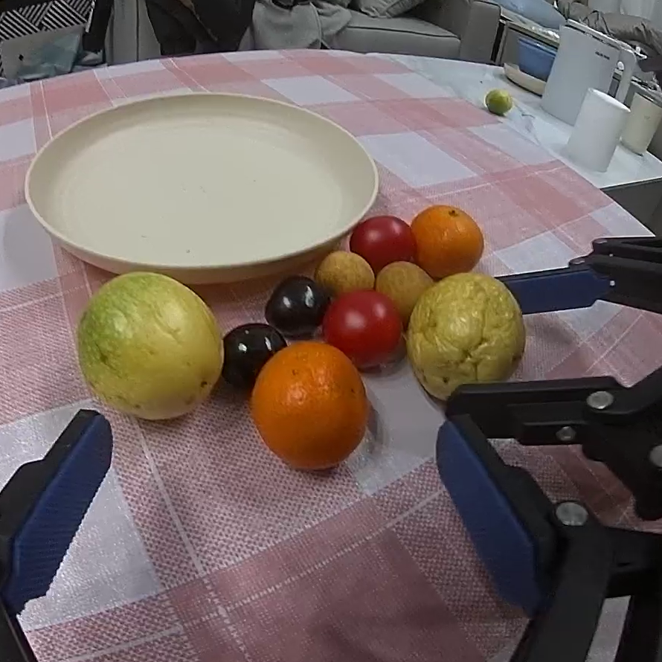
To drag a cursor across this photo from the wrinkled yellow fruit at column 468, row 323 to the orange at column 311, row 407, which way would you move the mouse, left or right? left
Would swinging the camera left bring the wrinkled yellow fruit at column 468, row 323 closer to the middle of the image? no
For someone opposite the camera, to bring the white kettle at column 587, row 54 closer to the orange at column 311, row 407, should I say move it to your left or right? right
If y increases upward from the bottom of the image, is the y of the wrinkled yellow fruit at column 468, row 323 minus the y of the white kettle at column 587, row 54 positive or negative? negative
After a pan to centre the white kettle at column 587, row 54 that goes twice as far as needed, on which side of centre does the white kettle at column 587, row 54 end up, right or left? left
